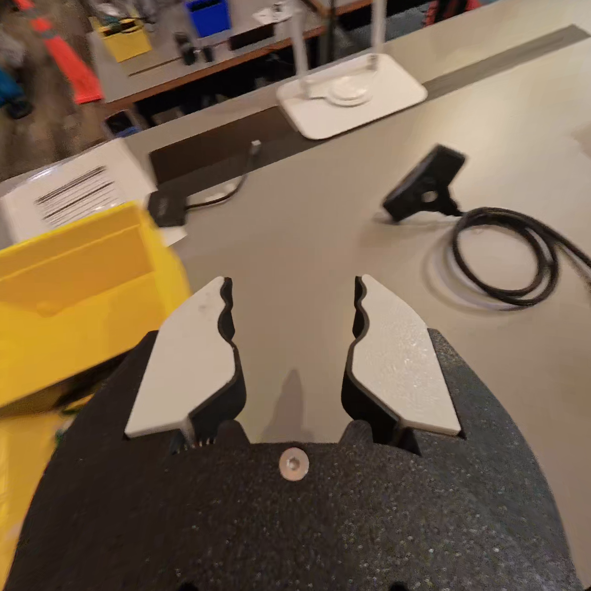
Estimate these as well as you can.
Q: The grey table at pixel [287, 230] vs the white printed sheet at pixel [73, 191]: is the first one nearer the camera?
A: yes
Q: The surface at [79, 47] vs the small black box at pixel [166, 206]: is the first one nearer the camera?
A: no
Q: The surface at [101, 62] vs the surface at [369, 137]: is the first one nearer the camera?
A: no
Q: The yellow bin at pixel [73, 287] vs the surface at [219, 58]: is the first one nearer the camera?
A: yes
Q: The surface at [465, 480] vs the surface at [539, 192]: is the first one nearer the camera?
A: yes
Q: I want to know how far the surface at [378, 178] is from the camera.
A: 374 mm
